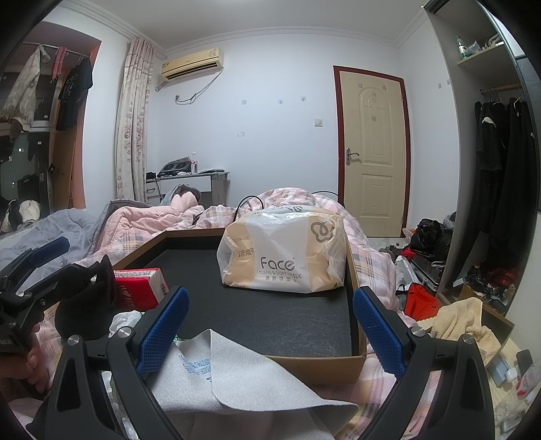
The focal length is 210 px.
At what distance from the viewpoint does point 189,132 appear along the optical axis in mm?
2126

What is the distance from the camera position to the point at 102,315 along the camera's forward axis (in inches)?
5.60

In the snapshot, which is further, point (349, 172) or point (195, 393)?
point (349, 172)

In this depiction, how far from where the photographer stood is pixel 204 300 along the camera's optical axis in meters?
0.214

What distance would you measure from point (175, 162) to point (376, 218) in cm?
238.5

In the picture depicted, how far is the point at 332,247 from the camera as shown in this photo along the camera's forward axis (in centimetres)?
19.6

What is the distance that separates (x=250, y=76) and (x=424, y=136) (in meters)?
2.036

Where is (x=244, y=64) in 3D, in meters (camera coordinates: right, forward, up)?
(-0.275, 1.834, 1.946)

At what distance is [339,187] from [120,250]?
2.197m

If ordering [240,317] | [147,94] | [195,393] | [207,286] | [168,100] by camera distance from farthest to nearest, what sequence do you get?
1. [168,100]
2. [147,94]
3. [207,286]
4. [240,317]
5. [195,393]

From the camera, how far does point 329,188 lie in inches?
86.03

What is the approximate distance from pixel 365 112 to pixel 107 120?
2.666 meters

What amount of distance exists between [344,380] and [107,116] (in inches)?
89.59

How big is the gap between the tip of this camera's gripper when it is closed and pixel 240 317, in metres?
0.076

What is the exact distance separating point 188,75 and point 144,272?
8.995 feet

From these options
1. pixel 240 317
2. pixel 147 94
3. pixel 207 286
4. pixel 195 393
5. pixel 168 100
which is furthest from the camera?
pixel 168 100

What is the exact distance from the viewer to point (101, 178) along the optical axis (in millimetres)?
1388

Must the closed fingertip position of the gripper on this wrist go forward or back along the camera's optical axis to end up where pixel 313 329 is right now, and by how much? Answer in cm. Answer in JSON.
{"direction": "forward", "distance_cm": 2.9}

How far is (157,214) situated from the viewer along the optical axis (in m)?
0.581

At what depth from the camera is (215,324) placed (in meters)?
0.177

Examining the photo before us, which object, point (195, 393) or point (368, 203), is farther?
point (368, 203)

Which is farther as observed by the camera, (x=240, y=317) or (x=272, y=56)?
(x=272, y=56)

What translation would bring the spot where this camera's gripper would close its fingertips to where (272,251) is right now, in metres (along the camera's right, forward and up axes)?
(0.003, 0.085, 0.016)

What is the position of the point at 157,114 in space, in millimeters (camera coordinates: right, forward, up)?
(-1417, 2066, 1489)

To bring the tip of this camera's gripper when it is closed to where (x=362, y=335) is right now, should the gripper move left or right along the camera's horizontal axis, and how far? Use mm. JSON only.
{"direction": "right", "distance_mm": 60}

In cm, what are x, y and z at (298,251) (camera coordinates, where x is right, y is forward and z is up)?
(3.0, 20.6, -2.0)

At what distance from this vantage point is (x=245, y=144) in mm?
2133
